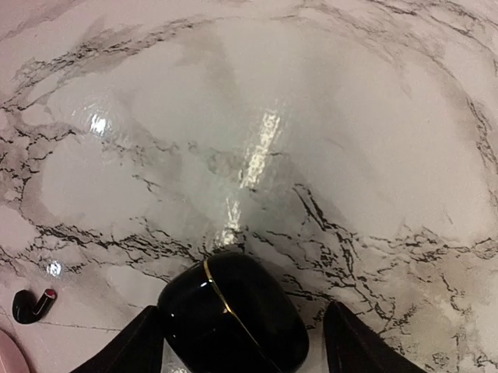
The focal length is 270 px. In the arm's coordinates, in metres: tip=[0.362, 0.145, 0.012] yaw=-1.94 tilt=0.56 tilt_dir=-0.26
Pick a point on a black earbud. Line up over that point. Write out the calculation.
Black earbud: at (28, 311)
Spot straight below the gripper: (245, 320)
Error right in the picture ≈ -0.110 m
Error up in the picture ≈ -0.012 m, ignoring height (the point only appears above the landing spot because of the viewpoint)
Picture right, in the arm's axes = (cos(yaw), sin(yaw)) = (cos(-1.94), sin(-1.94)) = (-0.361, -0.933)
Picture up, in the arm's axes = (-sin(yaw), cos(yaw)) = (0.933, -0.361)
Move = error right · picture right + error up · picture up = -0.110 · (-0.361, -0.933) + (-0.012) · (0.933, -0.361) = (0.029, 0.107) m
Goal = tip + move = (0.362, 0.145) + (0.029, 0.107) = (0.391, 0.252) m
Length of the move = √(0.029² + 0.107²) = 0.111 m
Lined up before moving (within 0.02 m)? 0.111 ≥ 0.02, so no
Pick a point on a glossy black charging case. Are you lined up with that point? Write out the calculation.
Glossy black charging case: at (230, 320)
Spot straight below the gripper: (245, 320)
Error right in the picture ≈ -0.003 m
Error up in the picture ≈ 0.008 m
Picture right, in the arm's axes = (cos(yaw), sin(yaw)) = (cos(-1.94), sin(-1.94)) = (-0.361, -0.933)
Picture up, in the arm's axes = (-sin(yaw), cos(yaw)) = (0.933, -0.361)
Move = error right · picture right + error up · picture up = -0.003 · (-0.361, -0.933) + 0.008 · (0.933, -0.361) = (0.009, 0.000) m
Goal = tip + move = (0.362, 0.145) + (0.009, 0.000) = (0.371, 0.145) m
Length of the move = √(0.009² + 0.000²) = 0.009 m
Lined up (within 0.02 m)? 0.009 < 0.02, so yes
